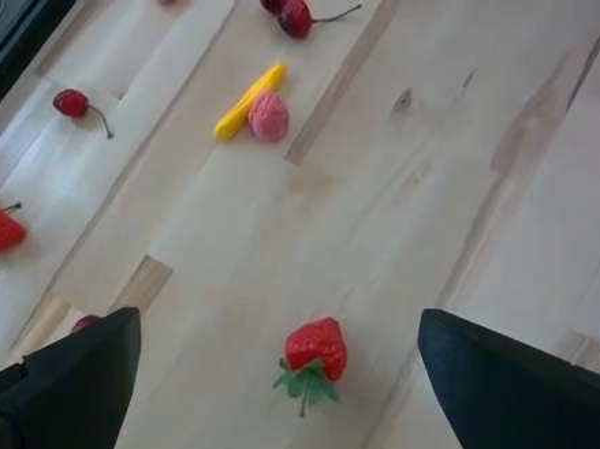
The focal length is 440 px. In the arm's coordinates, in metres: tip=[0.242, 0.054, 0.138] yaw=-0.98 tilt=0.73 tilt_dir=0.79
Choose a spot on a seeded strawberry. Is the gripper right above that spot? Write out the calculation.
Seeded strawberry: pixel (316, 351)
Spot straight below the gripper: (304, 372)
Offset right in the image: about 0.007 m
Offset up in the image: about 0.010 m
Image right, in the arm's axes = (cos(yaw), sin(yaw)) = (cos(-0.98), sin(-0.98)) = (0.557, -0.830)
Image up, in the arm's axes = (-sin(yaw), cos(yaw)) = (0.830, 0.557)
Move = offset right * image right + offset up * image up = 0.007 * (0.557, -0.830) + 0.010 * (0.830, 0.557) = (0.012, 0.000) m
Target = tip + move = (0.242, 0.054) + (0.012, 0.000) = (0.254, 0.054) m
Length of the move = sqrt(0.012^2 + 0.000^2) = 0.012 m
Lined up (within 0.02 m)? 0.012 < 0.02, so yes
